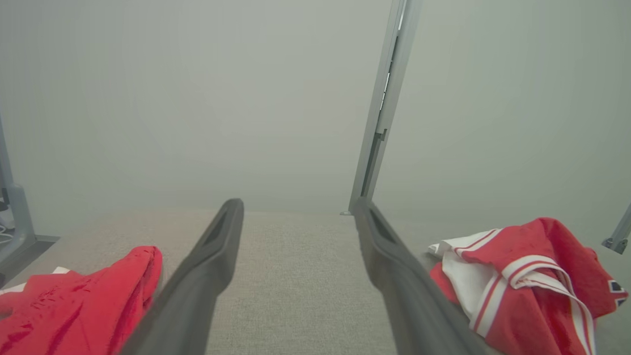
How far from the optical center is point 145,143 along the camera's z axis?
71.9 cm

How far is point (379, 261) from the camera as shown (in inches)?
3.10

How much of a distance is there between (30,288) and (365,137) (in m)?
0.728

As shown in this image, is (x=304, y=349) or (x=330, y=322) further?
(x=330, y=322)

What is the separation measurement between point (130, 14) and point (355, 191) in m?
0.727

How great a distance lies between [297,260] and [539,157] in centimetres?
91.5

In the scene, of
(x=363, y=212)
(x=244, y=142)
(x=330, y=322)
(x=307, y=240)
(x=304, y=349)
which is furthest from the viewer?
(x=244, y=142)

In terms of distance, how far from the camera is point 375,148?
827mm

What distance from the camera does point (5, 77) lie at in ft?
2.030

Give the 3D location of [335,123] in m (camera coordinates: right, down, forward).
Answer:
(0.055, -0.147, 0.772)

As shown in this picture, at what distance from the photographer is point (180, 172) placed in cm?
75.8

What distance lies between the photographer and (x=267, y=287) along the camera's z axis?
1.006 ft

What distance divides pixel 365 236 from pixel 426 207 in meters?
0.888

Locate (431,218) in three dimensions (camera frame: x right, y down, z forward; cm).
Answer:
(37.9, 13.5, 92.1)

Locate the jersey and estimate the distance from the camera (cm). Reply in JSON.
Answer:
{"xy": [530, 288], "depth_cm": 26.2}

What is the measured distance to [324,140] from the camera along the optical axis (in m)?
0.784

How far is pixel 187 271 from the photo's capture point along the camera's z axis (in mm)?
70

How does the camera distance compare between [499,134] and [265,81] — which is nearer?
[265,81]
